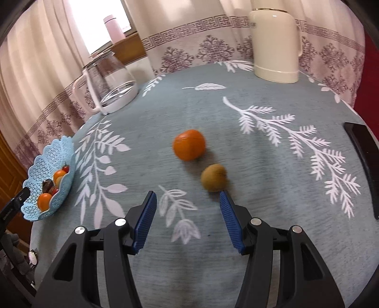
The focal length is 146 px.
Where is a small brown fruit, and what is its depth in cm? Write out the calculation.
Pixel: (214, 177)
Endpoints: (210, 164), (217, 192)
Span in the image = sqrt((217 - 210)**2 + (192 - 164)**2) = 29 px
True span ~ 2.7 cm
Depth = focal length * true span / span in the image = 146 * 2.7 / 29 = 13.6 cm
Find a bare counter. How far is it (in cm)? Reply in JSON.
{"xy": [261, 166], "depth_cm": 14.6}
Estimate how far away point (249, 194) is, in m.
0.131
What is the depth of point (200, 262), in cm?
10.2
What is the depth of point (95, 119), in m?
0.415
